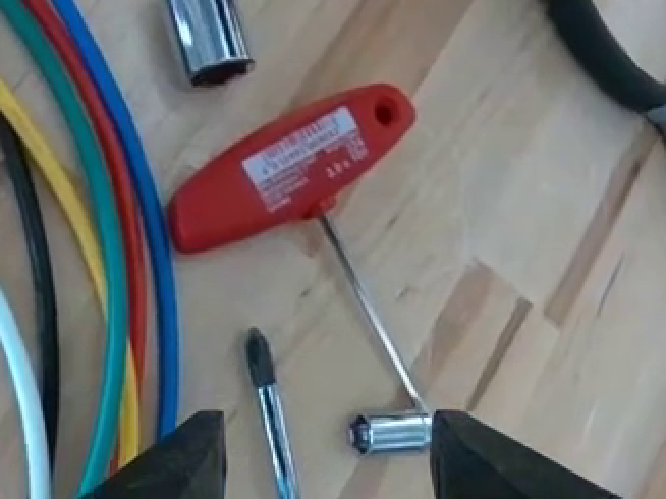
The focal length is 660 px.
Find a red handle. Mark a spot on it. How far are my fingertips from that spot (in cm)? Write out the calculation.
Where the fingertips would meet: pixel (338, 442), depth ≈ 11.0 cm
Red handle: pixel (269, 186), depth ≈ 16.6 cm
Forward = object depth - fingertip depth = 16.6 - 11.0 = 5.6 cm
Right of the fingertips ≈ -1.2 cm
Down from the fingertips ≈ -5.4 cm
Distance = √(forward² + right² + down²) = √(5.6² + (-1.2)² + (-5.4)²) = 7.9 cm
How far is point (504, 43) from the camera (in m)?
0.213
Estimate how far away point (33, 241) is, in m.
0.157
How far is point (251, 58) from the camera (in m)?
0.166
